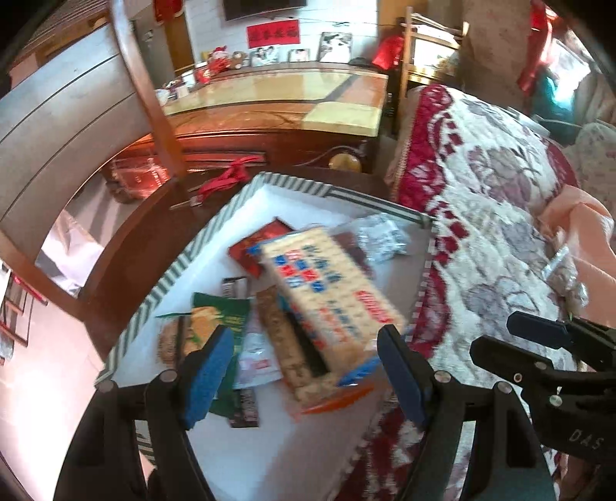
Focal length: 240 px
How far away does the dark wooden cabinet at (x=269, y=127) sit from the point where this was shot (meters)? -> 0.492
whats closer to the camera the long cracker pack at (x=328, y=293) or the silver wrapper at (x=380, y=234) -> long cracker pack
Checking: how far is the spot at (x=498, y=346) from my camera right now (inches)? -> 3.4
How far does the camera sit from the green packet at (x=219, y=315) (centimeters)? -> 17.4
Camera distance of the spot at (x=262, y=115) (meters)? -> 0.488
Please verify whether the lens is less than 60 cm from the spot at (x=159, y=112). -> Yes
